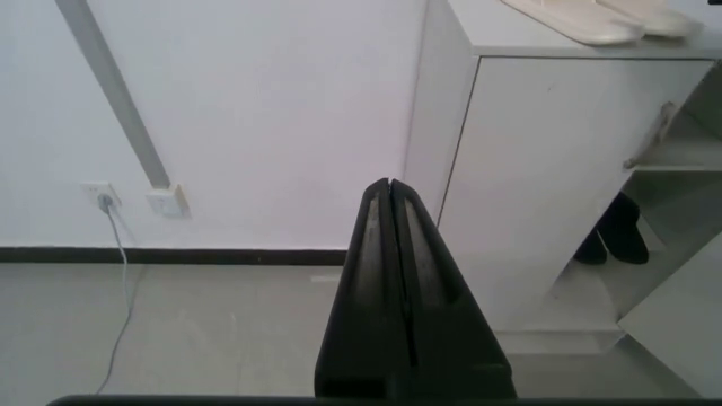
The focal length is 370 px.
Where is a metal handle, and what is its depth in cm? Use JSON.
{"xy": [668, 113], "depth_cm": 33.8}
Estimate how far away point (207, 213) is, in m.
0.751
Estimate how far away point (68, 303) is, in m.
0.789
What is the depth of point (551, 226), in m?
0.455
